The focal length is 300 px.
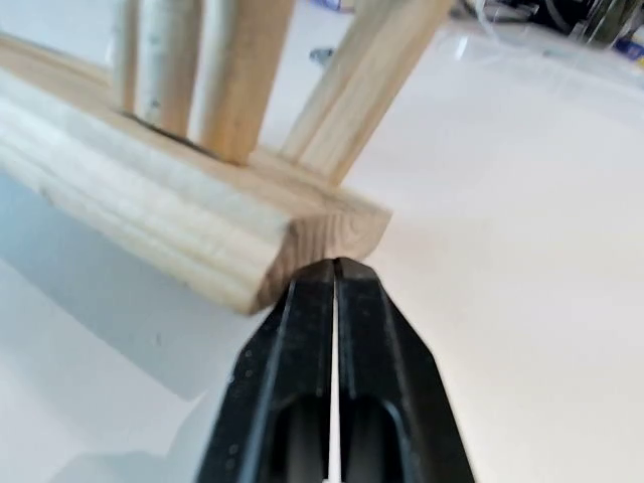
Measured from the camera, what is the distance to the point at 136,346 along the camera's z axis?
0.423 feet

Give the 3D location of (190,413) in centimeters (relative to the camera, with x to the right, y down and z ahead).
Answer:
(-5.2, 6.0, 11.6)

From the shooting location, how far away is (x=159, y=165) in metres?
0.077

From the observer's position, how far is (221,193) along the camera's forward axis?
7.3 centimetres

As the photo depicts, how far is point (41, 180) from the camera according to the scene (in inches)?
3.40

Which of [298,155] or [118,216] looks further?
[298,155]

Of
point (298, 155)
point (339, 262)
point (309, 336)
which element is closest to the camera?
point (309, 336)

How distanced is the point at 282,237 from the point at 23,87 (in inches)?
3.76

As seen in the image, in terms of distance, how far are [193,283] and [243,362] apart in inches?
1.00

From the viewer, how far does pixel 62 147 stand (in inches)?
3.33

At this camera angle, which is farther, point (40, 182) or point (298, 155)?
point (298, 155)

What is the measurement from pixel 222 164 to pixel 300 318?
0.167 ft

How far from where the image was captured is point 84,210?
3.24 inches

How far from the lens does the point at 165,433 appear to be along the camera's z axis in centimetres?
11.2

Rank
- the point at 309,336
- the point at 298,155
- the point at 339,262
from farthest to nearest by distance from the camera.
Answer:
the point at 298,155 → the point at 339,262 → the point at 309,336

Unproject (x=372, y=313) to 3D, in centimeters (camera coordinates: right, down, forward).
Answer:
(1.0, 1.2, 6.5)

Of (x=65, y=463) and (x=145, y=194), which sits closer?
(x=145, y=194)

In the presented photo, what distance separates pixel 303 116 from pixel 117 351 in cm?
12.7

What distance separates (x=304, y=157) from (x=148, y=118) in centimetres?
6.3

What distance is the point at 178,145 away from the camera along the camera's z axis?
85 millimetres

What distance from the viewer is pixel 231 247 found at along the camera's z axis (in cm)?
7.2

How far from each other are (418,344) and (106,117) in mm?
102

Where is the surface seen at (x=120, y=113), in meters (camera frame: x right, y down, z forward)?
(-0.062, -0.043, 0.091)
